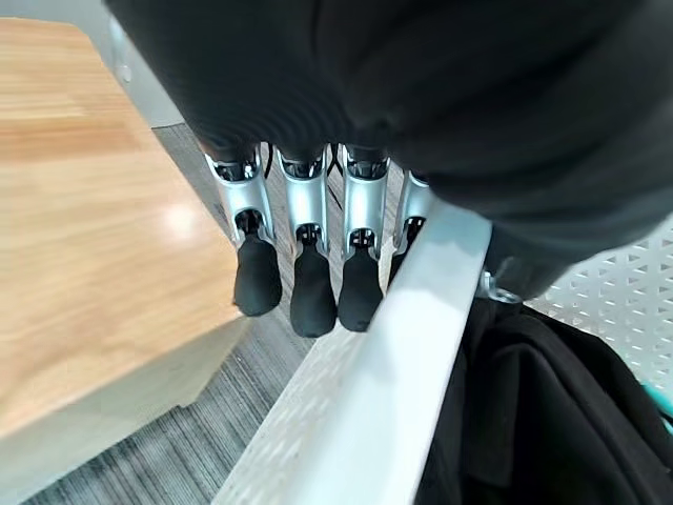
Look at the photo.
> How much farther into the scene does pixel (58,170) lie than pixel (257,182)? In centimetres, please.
approximately 15.3 centimetres
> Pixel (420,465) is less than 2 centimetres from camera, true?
no
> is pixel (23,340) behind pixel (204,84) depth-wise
yes
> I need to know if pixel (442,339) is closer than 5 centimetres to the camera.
no
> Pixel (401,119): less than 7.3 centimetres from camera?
yes
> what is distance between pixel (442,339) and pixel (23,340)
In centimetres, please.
approximately 28.5 centimetres
